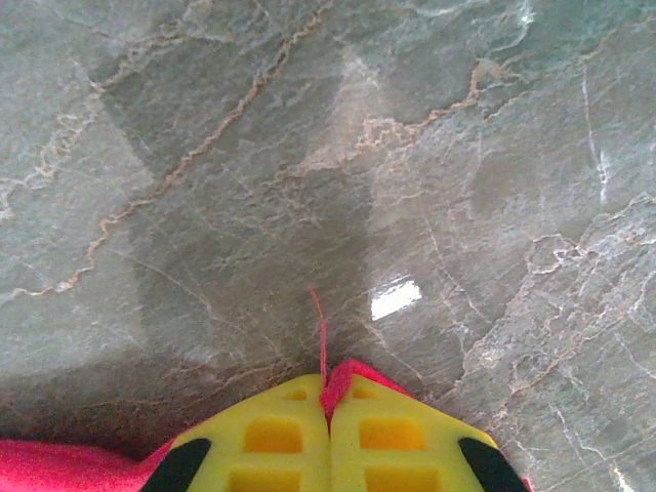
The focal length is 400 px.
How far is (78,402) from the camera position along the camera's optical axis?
8.7cm

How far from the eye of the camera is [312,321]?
8.9 cm

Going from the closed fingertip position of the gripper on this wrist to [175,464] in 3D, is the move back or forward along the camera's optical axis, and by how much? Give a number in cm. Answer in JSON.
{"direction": "back", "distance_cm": 3.6}

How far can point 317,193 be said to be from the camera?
0.079 meters

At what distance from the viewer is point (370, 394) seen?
8.0cm

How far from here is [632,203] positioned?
9.3cm

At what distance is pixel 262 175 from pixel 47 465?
77 millimetres

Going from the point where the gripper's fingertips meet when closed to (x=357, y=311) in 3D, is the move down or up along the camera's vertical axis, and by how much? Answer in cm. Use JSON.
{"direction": "up", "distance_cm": 2.0}

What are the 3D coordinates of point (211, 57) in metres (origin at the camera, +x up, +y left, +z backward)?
(0.031, 0.020, -0.066)

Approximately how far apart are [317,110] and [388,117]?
1.4 centimetres

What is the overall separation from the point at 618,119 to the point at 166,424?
0.398 feet

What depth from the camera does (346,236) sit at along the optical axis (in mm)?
83

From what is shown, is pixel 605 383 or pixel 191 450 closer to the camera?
pixel 191 450

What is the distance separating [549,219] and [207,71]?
0.078m

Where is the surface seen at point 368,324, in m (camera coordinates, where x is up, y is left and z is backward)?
(-0.019, -0.008, -0.093)

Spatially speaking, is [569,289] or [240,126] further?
[569,289]

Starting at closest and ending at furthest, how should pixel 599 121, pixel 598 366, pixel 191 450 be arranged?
pixel 191 450 → pixel 599 121 → pixel 598 366

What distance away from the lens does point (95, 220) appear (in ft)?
0.239

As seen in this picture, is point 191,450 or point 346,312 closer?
point 191,450

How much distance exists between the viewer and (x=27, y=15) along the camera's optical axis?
0.197 feet

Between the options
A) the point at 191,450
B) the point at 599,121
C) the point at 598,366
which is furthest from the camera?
the point at 598,366

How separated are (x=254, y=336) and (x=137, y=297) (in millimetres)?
25

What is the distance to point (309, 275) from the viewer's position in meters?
0.085

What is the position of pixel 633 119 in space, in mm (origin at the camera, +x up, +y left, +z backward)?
(26, -65, -85)

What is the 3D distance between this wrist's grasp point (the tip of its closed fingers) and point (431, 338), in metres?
0.027

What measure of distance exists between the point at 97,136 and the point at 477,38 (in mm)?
70

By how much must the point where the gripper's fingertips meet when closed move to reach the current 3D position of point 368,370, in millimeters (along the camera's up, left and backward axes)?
(5, -8, -2)
